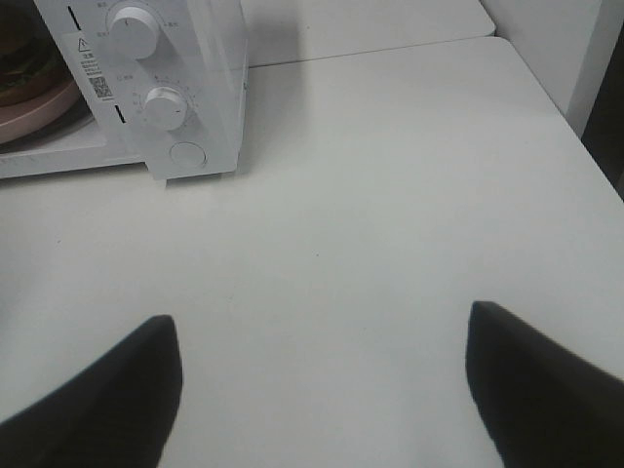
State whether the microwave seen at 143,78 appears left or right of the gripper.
left
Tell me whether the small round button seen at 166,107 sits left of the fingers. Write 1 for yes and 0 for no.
1
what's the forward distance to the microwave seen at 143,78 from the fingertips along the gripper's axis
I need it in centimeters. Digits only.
34.6
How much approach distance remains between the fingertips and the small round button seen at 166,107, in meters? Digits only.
0.340
